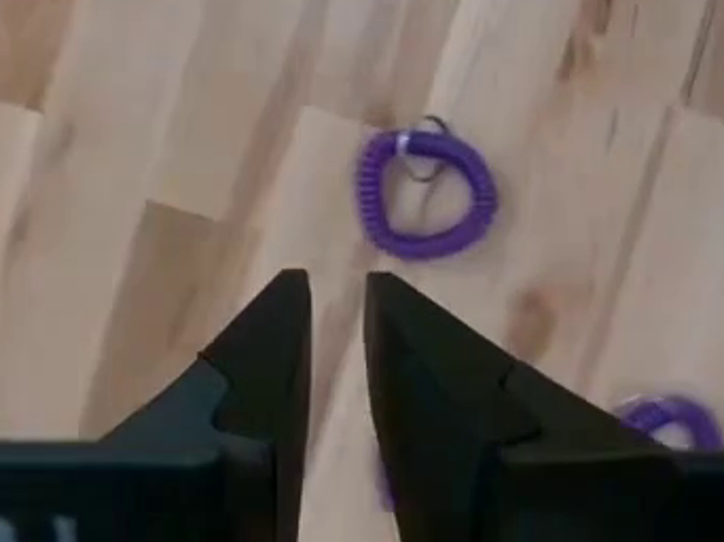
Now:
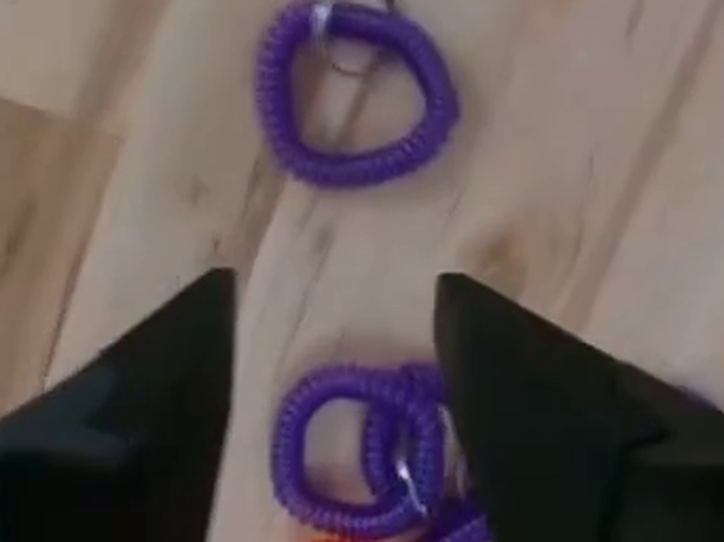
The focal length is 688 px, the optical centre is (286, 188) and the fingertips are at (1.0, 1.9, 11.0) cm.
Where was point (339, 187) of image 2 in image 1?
[416, 260]
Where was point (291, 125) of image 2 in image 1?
[382, 218]
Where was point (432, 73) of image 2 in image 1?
[478, 174]
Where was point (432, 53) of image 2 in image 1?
[477, 161]
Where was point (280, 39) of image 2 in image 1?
[373, 157]
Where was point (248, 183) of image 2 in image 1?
[351, 262]
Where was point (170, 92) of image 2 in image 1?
[295, 198]
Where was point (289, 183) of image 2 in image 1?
[380, 260]
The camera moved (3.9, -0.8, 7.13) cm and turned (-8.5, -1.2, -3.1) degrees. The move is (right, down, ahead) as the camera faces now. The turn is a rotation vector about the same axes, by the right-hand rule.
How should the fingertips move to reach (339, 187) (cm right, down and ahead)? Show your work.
Same point in image 1: (416, 260)
Lens distortion: small
With the camera's turn undone = (416, 260) rotated by (8.5, 1.2, 3.1) degrees = (429, 165)
Disparity in x = 429 - 339 = 90 px
Pixels from centre = 429 - 286 = 143 px
Depth = (focal length * move right - pixels from centre * move ahead) / disparity = (688 * 3.9 - 143 * 7.13) / 90 = (2683.2 - 1019.59) / 90 = 1663.61 / 90 = 18.5 cm
Right of the camera = (x - centre x) * depth / focal length = (339 - 286) * 18.5 / 688 = 1.4 cm
Down from the camera = (y - centre y) * depth / focal length = (187 - 188) * 18.5 / 688 = 0.0 cm
Offset = (right, down, depth) - fingertips = (1.4, 0.0, 18.5) - (1.0, 1.9, 11.0) = (0.4, -1.9, 7.5) cm
Would closing now pinch that exact spot? no
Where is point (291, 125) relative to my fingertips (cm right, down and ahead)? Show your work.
Same point in image 1: (382, 218)
Lens distortion: small
With the camera's turn undone = (382, 218) rotated by (8.5, 1.2, 3.1) degrees = (398, 121)
Disparity in x = 398 - 291 = 107 px
Pixels from centre = 398 - 286 = 112 px
Depth = (focal length * move right - pixels from centre * move ahead) / disparity = (688 * 3.9 - 112 * 7.13) / 107 = (2683.2 - 798.56) / 107 = 1884.64 / 107 = 17.6 cm
Right of the camera = (x - centre x) * depth / focal length = (291 - 286) * 17.6 / 688 = 0.1 cm
Down from the camera = (y - centre y) * depth / focal length = (125 - 188) * 17.6 / 688 = -1.6 cm
Offset = (right, down, depth) - fingertips = (0.1, -1.6, 17.6) - (1.0, 1.9, 11.0) = (-0.9, -3.5, 6.6) cm
Would closing now pinch that exact spot? no
